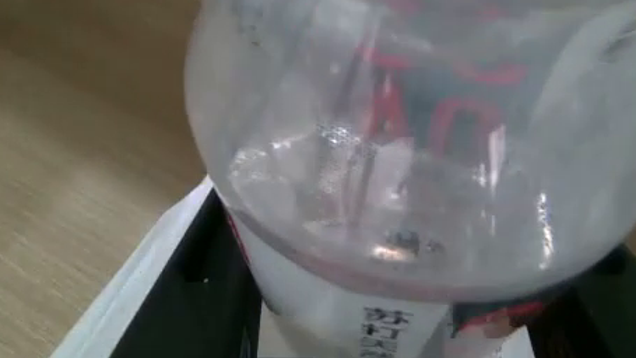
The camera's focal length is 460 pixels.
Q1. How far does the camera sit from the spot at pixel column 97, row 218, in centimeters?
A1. 31.8 cm, roughly.

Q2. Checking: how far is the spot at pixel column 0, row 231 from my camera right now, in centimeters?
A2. I'd estimate 31.3 cm.

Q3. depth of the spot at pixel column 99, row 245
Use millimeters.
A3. Close to 308 mm.

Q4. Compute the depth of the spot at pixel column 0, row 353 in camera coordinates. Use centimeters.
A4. Approximately 27.3 cm.

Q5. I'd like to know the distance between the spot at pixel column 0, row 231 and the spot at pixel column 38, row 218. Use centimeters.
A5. I get 2.4 cm.

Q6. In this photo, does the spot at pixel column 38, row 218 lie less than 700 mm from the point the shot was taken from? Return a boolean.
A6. true

